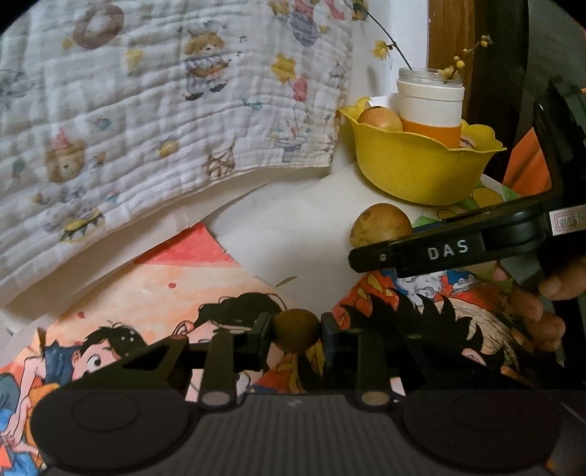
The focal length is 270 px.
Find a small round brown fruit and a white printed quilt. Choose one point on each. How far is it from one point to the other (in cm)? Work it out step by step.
Small round brown fruit: at (383, 222), depth ≈ 19.6 cm
White printed quilt: at (131, 104), depth ≈ 13.8 cm
Offset in the image plane ≈ 19.3 cm
Depth offset = 19.6 - 13.8 = 5.8 cm
Straight-line distance = sqrt(offset in the image plane^2 + depth offset^2) = sqrt(19.3^2 + 5.8^2) = 20.2 cm
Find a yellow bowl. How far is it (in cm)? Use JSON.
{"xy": [414, 167], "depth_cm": 25.9}
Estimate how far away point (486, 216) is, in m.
0.105
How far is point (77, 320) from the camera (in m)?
0.179
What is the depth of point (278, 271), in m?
0.240
